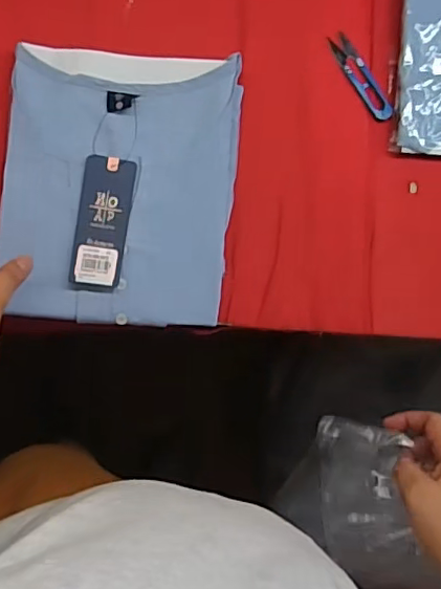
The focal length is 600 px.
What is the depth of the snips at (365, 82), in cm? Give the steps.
Edge pixels: (331, 38), (387, 121)
Real size ≈ 10.4 cm
Size in the image = sqrt((387 - 331)^2 + (121 - 38)^2) = 100 px
Distance from the camera = focal length * real size / size in the image = 600 * 10.4 / 100 = 62.4 cm
